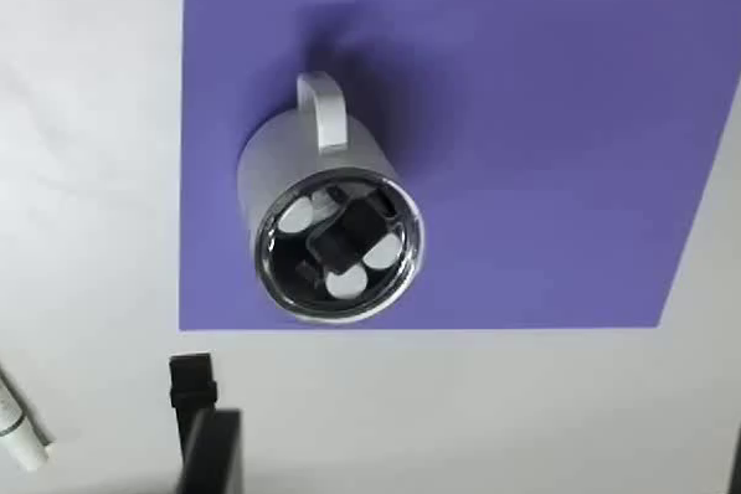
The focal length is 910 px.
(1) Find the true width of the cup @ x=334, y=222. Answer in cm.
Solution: 7.8 cm
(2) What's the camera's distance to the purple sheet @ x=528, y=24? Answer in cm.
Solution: 50.3 cm
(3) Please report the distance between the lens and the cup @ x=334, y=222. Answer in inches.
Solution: 17.4 in
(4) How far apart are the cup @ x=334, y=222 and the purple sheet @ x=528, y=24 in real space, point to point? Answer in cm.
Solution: 17.1 cm
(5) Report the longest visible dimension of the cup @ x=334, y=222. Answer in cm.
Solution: 11.9 cm
